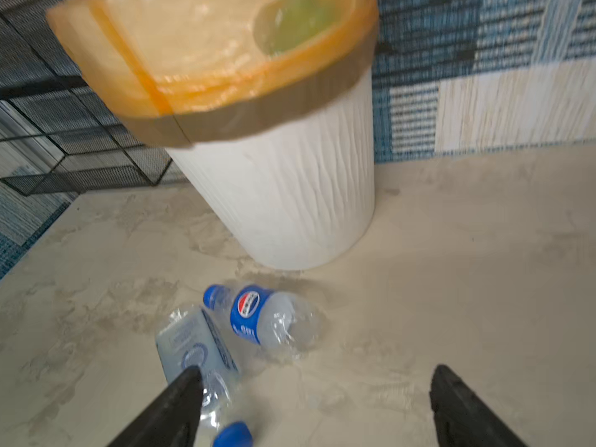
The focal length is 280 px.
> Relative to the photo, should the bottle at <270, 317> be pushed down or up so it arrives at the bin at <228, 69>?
up
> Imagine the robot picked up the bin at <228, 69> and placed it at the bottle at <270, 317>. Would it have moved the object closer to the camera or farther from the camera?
farther
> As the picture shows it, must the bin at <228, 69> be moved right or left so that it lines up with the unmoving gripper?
right
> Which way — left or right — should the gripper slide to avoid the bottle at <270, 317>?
right
